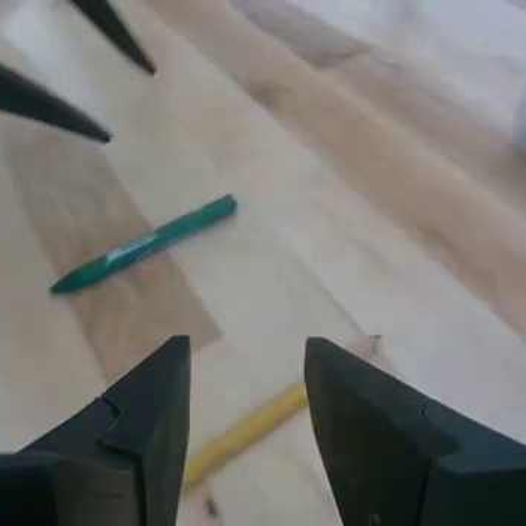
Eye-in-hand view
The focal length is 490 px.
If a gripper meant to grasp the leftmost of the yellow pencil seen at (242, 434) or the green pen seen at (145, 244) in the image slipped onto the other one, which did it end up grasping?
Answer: the yellow pencil
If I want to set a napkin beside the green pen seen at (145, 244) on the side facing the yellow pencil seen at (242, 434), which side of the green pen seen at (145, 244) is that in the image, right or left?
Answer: right
